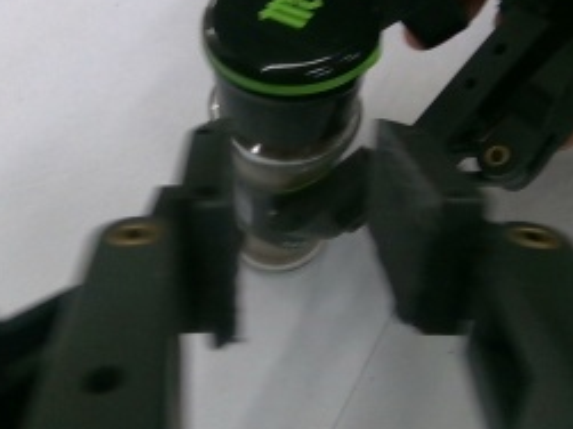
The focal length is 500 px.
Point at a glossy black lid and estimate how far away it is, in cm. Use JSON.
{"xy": [293, 26], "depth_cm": 10.8}
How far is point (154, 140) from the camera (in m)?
0.22
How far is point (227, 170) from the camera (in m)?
0.09
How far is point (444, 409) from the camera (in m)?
0.17
